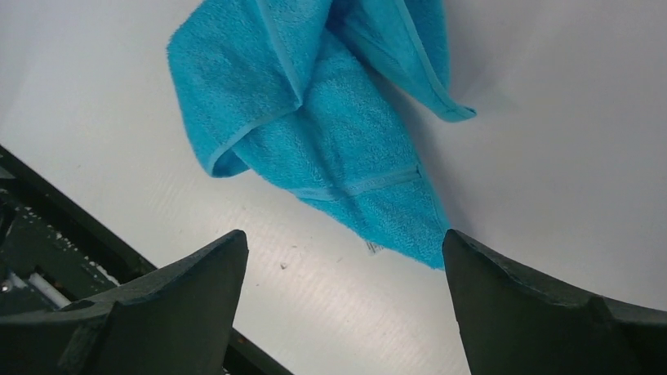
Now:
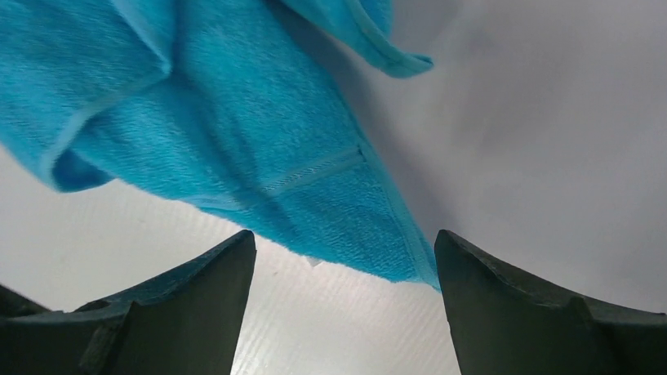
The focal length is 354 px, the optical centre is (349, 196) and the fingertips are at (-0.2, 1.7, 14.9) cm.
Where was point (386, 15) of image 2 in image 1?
[447, 81]
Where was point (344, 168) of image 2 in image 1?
[406, 180]
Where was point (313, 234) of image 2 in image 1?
[378, 224]
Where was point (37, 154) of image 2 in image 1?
[214, 148]
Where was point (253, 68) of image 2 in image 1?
[353, 107]
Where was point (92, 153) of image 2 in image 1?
[242, 151]
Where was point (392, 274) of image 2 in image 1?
[432, 261]
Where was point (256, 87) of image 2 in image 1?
[353, 120]
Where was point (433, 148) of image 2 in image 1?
[469, 173]
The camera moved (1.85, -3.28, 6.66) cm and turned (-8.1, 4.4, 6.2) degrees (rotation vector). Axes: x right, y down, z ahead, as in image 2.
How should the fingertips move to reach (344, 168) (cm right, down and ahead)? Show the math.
Same point in image 1: (406, 180)
Lens distortion: small
With the camera's turn undone = (406, 180) rotated by (8.1, -4.4, -6.2) degrees = (374, 125)
Disparity in y = 125 - 168 = -43 px
Pixels from centre = 125 - 196 = -71 px
Depth = (focal length * move down - pixels from centre * move ahead) / disparity = (354 * (-3.28) - (-71) * 6.66) / (-43) = (-1161.12 - (-472.86)) / (-43) = -688.26 / (-43) = 16.0 cm
Right of the camera = (x - centre x) * depth / focal length = (344 - 349) * 16.0 / 354 = -0.2 cm
Down from the camera = (y - centre y) * depth / focal length = (168 - 196) * 16.0 / 354 = -1.3 cm
Offset = (right, down, depth) - fingertips = (-0.2, -1.3, 16.0) - (-0.2, 1.7, 14.9) = (0.0, -3.0, 1.1) cm
Between the fingers? no
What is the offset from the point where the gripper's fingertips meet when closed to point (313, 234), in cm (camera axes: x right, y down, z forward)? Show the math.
Same point in image 1: (378, 224)
Lens distortion: small
With the camera's turn undone = (378, 224) rotated by (8.1, -4.4, -6.2) degrees = (351, 172)
Disparity in y = 172 - 234 = -62 px
Pixels from centre = 172 - 196 = -24 px
Depth = (focal length * move down - pixels from centre * move ahead) / disparity = (354 * (-3.28) - (-24) * 6.66) / (-62) = (-1161.12 - (-159.84)) / (-62) = -1001.28 / (-62) = 16.1 cm
Right of the camera = (x - centre x) * depth / focal length = (313 - 349) * 16.1 / 354 = -1.6 cm
Down from the camera = (y - centre y) * depth / focal length = (234 - 196) * 16.1 / 354 = 1.7 cm
Offset = (right, down, depth) - fingertips = (-1.6, 1.7, 16.1) - (-0.2, 1.7, 14.9) = (-1.4, 0.0, 1.2) cm
Between the fingers? maybe
